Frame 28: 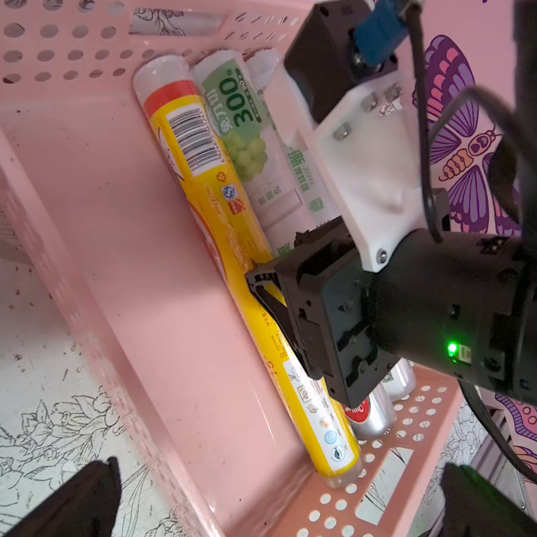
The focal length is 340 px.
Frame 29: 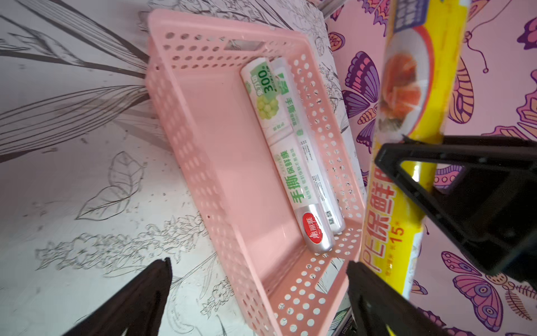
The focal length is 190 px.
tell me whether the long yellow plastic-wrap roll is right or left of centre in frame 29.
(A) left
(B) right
(B)
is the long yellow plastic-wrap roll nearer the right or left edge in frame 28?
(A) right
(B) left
(B)
